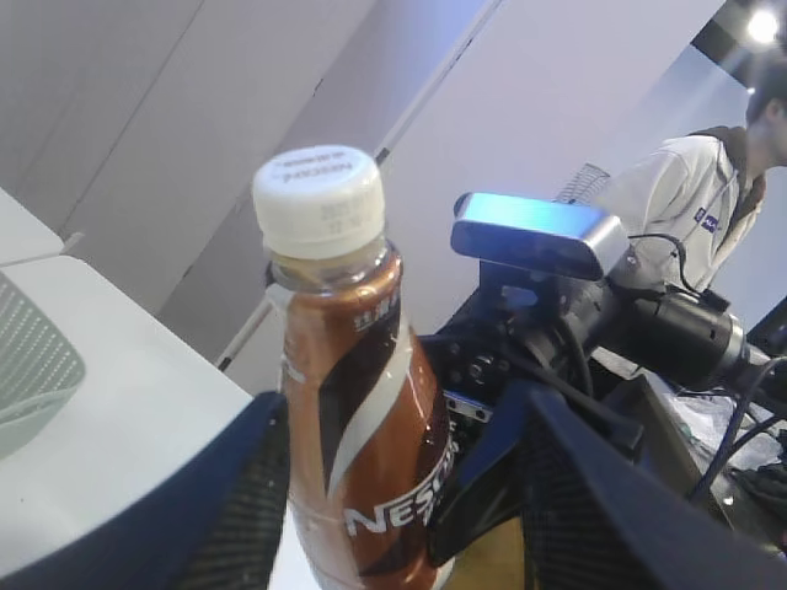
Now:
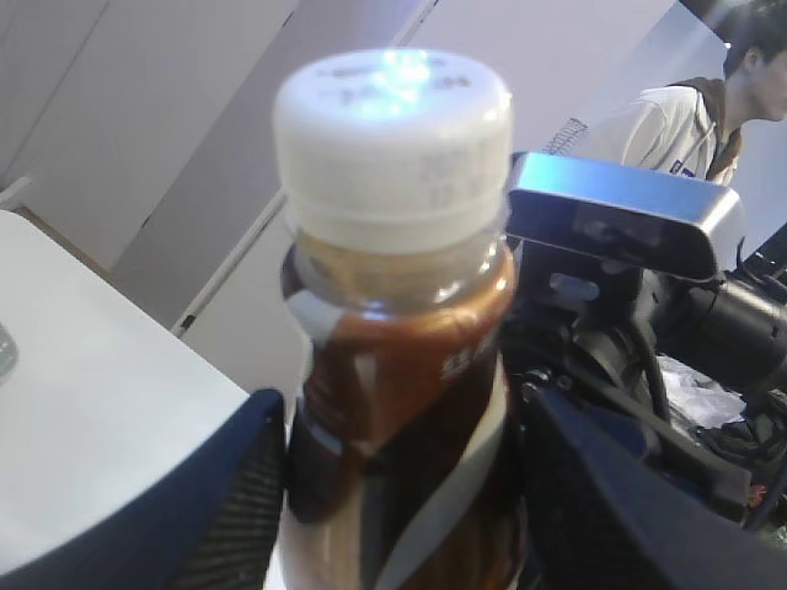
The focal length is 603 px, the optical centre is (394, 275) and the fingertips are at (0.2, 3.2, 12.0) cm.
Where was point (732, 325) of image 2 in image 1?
[674, 329]
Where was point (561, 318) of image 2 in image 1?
[501, 317]
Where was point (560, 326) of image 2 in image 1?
[498, 322]
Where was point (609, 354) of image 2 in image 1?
[541, 345]
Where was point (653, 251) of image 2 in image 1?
[557, 261]
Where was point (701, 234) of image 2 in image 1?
[586, 246]
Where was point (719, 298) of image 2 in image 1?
[662, 307]
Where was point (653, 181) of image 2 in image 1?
[552, 209]
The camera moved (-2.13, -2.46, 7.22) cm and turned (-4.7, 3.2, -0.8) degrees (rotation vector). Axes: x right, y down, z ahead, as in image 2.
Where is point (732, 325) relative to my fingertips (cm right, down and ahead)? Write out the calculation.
Same point in image 1: (674, 329)
Lens distortion: small
Corrected for the turn = (674, 329) rotated by (4.7, -3.2, 0.8) degrees = (633, 282)
Disparity in x = 633 − 732 = -99 px
Pixels from centre = 633 − 394 = 239 px
Depth = (focal length × move right − pixels from centre × move ahead) ÷ disparity = (603 × (-2.13) − 239 × 7.22) ÷ (-99) = (-1284.39 − 1725.58) ÷ (-99) = -3009.97 ÷ (-99) = 30.4 cm
Right of the camera ≈ 16.8 cm
Down from the camera ≈ 2.5 cm
From the fingertips = (right, down, depth) − fingertips = (16.8, 2.5, 30.4) − (0.2, 3.2, 12.0) = (16.6, -0.7, 18.4) cm
Between the fingers? no
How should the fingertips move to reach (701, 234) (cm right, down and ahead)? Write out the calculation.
Same point in image 1: (586, 246)
Lens distortion: small
Corrected for the turn = (586, 246) rotated by (4.7, -3.2, 0.8) degrees = (551, 199)
Disparity in x = 551 − 701 = -150 px
Pixels from centre = 551 − 394 = 157 px
Depth = (focal length × move right − pixels from centre × move ahead) ÷ disparity = (603 × (-2.13) − 157 × 7.22) ÷ (-150) = (-1284.39 − 1133.54) ÷ (-150) = -2417.93 ÷ (-150) = 16.1 cm
Right of the camera = (x − centre x) × depth ÷ focal length = (701 − 394) × 16.1 ÷ 603 = 8.2 cm
Down from the camera = (y − centre y) × depth ÷ focal length = (234 − 275) × 16.1 ÷ 603 = -1.1 cm
From the fingertips = (right, down, depth) − fingertips = (8.2, -1.1, 16.1) − (0.2, 3.2, 12.0) = (8.0, -4.3, 4.1) cm
Between the fingers? no
